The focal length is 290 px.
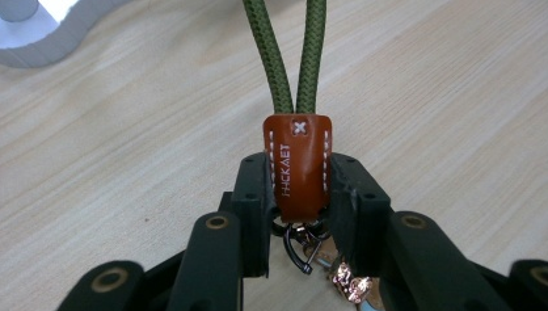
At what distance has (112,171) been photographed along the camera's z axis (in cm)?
14.2

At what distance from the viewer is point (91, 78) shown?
0.514ft

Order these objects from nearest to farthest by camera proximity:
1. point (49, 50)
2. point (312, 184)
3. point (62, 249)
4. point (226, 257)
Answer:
point (226, 257), point (312, 184), point (62, 249), point (49, 50)

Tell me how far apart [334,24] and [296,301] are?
0.516 feet

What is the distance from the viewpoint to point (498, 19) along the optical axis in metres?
0.18

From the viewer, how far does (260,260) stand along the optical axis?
7.7 cm

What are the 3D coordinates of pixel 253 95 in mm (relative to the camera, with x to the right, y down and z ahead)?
(-11, -34, 159)

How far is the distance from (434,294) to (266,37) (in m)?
0.08

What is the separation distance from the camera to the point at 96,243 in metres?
0.13

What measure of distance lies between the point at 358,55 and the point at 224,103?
3.33 inches

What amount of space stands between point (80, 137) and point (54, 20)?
2.52 inches

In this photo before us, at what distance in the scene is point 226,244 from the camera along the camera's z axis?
0.204 ft

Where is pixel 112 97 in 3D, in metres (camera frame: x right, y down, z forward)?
(-0.088, -0.031, 0.154)

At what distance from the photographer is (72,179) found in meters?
0.14

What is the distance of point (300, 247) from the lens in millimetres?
133

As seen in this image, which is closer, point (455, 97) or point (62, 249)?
point (62, 249)

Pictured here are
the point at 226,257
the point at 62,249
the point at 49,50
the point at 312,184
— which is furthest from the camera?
the point at 49,50

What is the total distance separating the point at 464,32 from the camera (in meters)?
0.18

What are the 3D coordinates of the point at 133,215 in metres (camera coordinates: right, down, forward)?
(-0.068, 0.029, 0.137)

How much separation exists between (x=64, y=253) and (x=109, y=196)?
0.03 m

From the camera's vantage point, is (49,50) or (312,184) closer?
(312,184)

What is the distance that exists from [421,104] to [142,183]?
0.16m

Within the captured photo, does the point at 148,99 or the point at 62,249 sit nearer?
the point at 62,249
